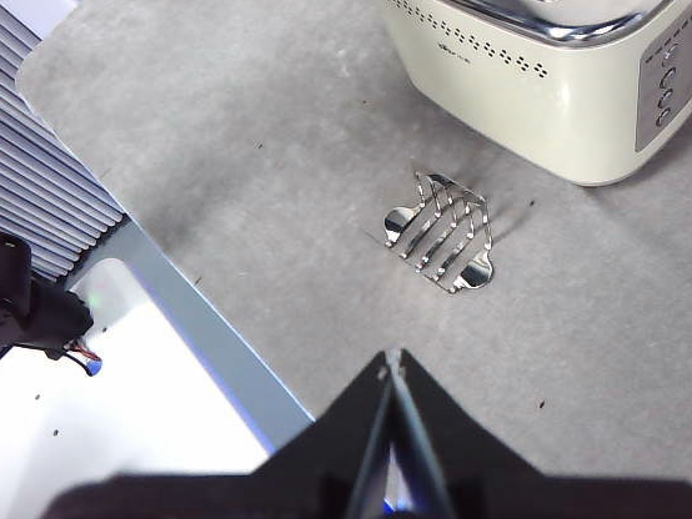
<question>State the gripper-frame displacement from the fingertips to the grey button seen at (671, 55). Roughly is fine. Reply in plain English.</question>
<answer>I can touch the grey button seen at (671, 55) with my fingertips by moving 17 centimeters to the right, 6 centimeters up and 26 centimeters forward.</answer>
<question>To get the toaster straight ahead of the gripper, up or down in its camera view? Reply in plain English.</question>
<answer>In the camera picture, the vertical way to aim at the toaster is up.</answer>
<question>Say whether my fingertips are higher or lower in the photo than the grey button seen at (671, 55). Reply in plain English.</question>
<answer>The fingertips are lower in the photo.</answer>
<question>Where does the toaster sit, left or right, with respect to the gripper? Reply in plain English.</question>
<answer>For alignment with the toaster, the direction of travel is right.</answer>
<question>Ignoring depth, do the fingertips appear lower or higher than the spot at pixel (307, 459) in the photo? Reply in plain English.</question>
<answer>In the photo, the fingertips appear higher than the spot at pixel (307, 459).</answer>
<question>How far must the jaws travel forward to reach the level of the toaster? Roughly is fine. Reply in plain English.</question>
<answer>Depth-wise, along the approach, the toaster lies in front of the fingers by 23 centimeters.</answer>
